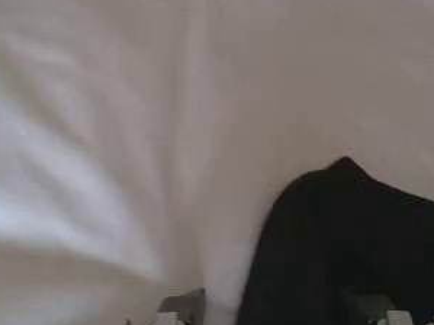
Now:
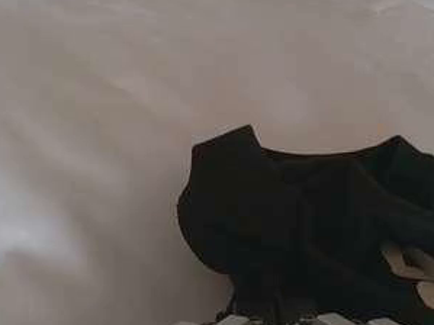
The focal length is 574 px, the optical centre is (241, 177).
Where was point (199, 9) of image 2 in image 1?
[406, 51]
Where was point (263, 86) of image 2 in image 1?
out of view
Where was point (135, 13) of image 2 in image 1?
[355, 49]
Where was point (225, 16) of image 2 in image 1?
[431, 62]
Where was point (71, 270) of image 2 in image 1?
hidden
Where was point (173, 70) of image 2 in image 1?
[402, 114]
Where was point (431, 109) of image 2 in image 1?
out of view
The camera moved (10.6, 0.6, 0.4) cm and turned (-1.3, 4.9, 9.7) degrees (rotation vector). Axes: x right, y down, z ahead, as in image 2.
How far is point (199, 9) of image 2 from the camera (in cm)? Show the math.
Same point in image 1: (406, 51)
Lens distortion: small
Without the rotation = (406, 51) rotated by (1.3, -4.9, -9.7) degrees = (331, 18)
Disparity in x = 331 − 199 = 132 px
Pixels from centre = 331 − 241 = 90 px
Depth = (focal length × move right − pixels from centre × move ahead) / disparity = (574 × 10.6 − 90 × 0.4) / 132 = (6084.4 − 36) / 132 = 6048.4 / 132 = 45.8 cm
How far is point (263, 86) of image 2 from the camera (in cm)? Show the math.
Same point in image 1: out of view, so can't triangulate
Depth ≈ 39.0 cm
